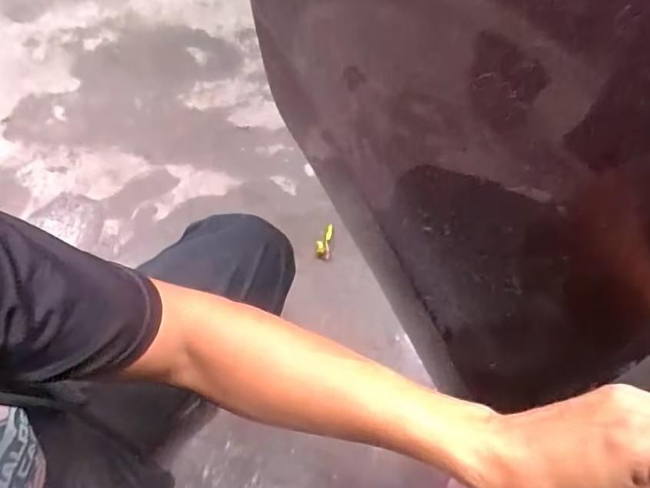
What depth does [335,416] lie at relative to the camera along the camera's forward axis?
31.6 cm

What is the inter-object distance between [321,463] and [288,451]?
6.4cm

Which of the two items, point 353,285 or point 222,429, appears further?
point 353,285

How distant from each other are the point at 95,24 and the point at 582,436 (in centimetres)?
183.0

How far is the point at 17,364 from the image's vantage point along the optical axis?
26.0 cm

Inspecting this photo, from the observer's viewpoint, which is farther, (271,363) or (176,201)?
(176,201)

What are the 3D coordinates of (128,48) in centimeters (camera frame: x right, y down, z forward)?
(-65.6, -65.0, 151.6)

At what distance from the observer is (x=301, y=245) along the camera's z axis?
45.42 inches

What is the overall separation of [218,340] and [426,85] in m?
0.977

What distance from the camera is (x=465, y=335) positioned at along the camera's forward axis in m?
0.485

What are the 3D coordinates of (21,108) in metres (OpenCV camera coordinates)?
(-0.852, -0.378, 1.275)

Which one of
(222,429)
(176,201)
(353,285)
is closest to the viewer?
(222,429)

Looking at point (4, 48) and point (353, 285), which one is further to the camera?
point (4, 48)

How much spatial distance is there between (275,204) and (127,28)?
89.7 centimetres

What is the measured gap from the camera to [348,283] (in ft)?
3.527

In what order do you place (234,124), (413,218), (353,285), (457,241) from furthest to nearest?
(234,124) → (353,285) → (413,218) → (457,241)

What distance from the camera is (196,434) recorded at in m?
0.824

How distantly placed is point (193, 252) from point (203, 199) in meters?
0.602

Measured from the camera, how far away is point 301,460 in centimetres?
82.3

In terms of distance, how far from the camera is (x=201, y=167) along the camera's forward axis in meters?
1.257

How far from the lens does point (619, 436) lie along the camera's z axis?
0.751ft

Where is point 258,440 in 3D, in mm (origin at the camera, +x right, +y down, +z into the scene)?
(-121, 358, 829)

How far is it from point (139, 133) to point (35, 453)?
1.221 metres
